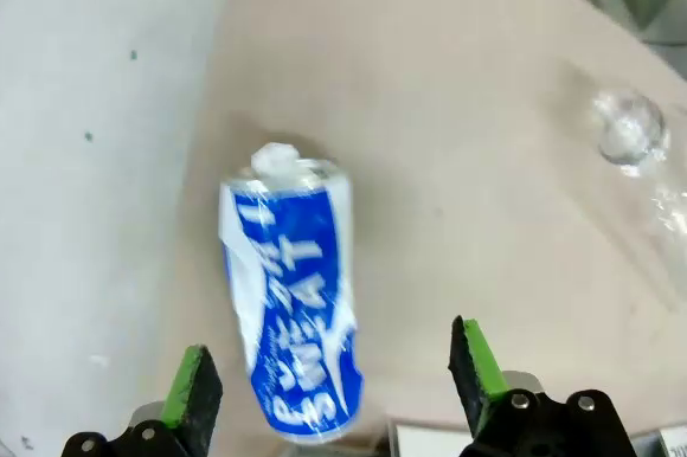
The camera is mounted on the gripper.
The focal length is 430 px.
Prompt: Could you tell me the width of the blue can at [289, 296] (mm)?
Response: about 55 millimeters

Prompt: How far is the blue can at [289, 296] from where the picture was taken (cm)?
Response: about 17.5 centimeters

